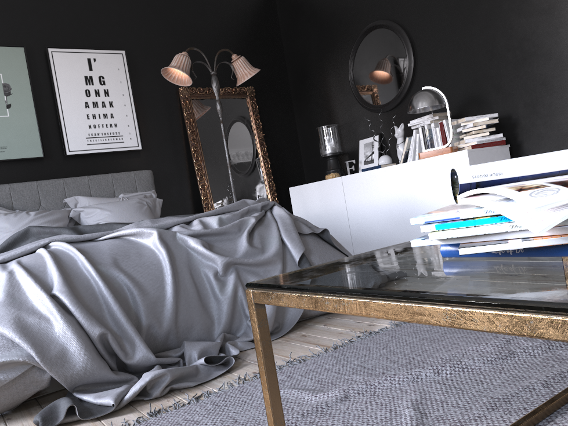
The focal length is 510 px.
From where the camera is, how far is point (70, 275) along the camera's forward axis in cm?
246

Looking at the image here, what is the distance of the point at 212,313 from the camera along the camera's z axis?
2710mm

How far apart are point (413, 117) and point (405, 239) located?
133 cm

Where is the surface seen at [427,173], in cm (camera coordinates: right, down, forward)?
(119, -33, 425)

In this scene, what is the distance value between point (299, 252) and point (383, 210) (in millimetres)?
1932

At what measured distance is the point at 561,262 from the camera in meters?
0.64

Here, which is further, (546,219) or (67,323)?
(67,323)

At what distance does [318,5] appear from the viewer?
6017 millimetres

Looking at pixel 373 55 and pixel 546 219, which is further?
pixel 373 55

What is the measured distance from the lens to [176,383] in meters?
2.13

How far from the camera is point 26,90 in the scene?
16.0ft

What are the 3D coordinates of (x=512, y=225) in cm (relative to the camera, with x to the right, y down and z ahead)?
(29, 2, 65)

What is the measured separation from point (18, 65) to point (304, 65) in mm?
3170

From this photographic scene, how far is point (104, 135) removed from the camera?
17.2 feet

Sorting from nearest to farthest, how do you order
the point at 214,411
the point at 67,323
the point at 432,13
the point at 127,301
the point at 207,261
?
the point at 214,411
the point at 67,323
the point at 127,301
the point at 207,261
the point at 432,13

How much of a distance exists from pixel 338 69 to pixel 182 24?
1855mm

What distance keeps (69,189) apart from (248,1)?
10.7ft

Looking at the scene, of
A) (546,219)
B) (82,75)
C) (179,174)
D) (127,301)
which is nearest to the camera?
(546,219)

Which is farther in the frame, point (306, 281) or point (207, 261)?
point (207, 261)

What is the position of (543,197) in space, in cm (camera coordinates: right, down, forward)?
(29, -2, 58)

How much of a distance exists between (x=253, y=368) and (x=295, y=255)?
33.9 inches

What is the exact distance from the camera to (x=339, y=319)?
2931mm

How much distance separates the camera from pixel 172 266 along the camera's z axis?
2.67m
